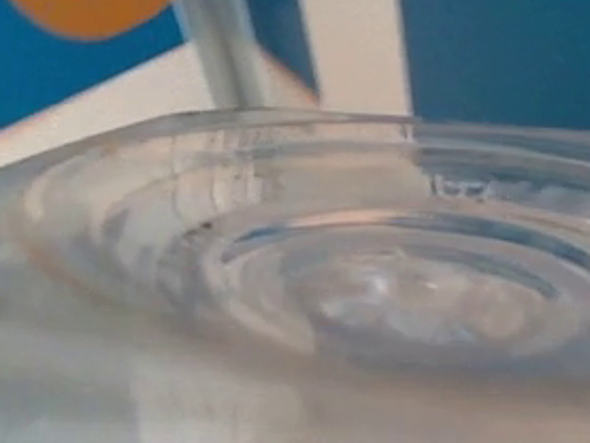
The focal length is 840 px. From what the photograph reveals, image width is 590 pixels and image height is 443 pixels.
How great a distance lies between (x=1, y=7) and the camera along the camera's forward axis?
1.813 ft

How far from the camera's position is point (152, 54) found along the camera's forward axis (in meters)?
0.625

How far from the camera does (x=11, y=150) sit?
612 millimetres

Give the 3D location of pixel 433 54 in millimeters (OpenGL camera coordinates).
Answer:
(64, 77, -384)

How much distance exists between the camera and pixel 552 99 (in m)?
0.315

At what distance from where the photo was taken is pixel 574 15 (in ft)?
0.919

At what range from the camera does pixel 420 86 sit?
0.411 meters

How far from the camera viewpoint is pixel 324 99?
0.539 metres

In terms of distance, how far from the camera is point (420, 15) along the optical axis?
1.235 feet

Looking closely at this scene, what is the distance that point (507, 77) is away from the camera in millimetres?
335
